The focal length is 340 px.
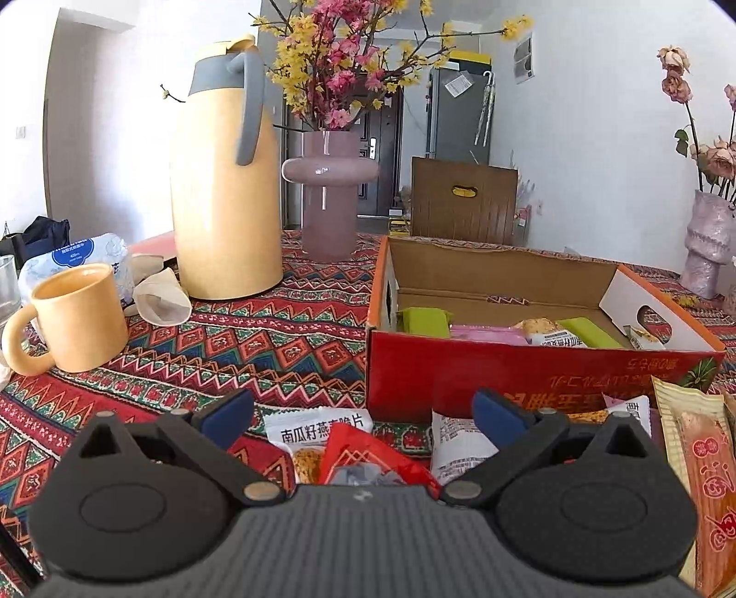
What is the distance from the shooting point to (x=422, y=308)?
1.102ft

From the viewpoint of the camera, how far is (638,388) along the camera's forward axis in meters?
0.190

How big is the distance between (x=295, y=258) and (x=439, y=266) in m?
0.242

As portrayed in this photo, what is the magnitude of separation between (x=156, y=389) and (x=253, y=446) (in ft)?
0.342

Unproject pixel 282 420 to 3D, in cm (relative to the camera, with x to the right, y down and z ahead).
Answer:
(-4.8, 6.6, 18.9)

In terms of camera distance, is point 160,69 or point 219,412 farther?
point 160,69

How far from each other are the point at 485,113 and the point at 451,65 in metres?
0.544

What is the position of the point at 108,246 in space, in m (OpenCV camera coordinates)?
(-0.300, -0.071, 0.318)

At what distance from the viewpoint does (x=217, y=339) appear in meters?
0.305

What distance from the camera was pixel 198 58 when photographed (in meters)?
0.291

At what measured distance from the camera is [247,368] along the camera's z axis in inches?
10.51

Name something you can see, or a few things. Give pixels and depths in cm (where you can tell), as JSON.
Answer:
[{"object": "red cardboard box", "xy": [543, 368], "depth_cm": 18.9}, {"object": "red packet", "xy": [368, 456], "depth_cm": 15.0}, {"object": "long orange packet", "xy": [704, 479]}]

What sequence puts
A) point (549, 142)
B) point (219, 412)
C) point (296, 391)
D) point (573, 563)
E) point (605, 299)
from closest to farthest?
1. point (573, 563)
2. point (219, 412)
3. point (296, 391)
4. point (605, 299)
5. point (549, 142)

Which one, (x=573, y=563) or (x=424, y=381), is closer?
(x=573, y=563)

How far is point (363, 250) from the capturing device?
1.909 ft

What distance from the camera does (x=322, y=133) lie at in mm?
456

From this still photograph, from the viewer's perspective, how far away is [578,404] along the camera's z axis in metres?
0.200

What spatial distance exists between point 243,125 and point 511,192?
1.086 meters
